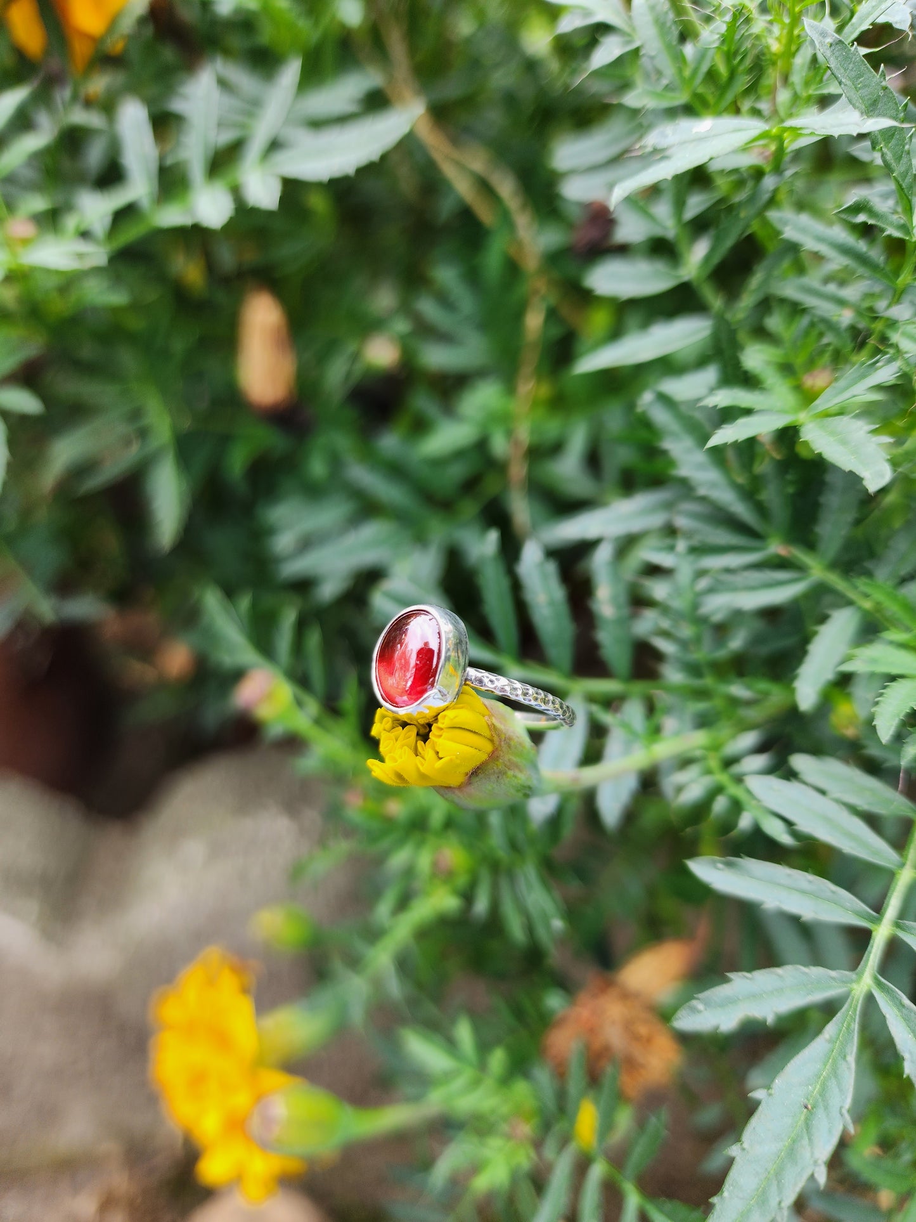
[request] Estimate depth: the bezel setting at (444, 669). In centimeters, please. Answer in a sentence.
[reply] It's about 11.7 centimetres away.
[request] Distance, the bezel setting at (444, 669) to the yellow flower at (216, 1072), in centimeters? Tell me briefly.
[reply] About 9.6 centimetres.
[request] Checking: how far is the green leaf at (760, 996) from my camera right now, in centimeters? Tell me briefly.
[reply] 11.6 centimetres or so.
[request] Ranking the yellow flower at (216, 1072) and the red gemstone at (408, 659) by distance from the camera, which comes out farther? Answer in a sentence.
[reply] The yellow flower sits farther back.
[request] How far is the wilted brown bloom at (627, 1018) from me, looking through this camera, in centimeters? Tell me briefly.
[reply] 18.8 centimetres or so.
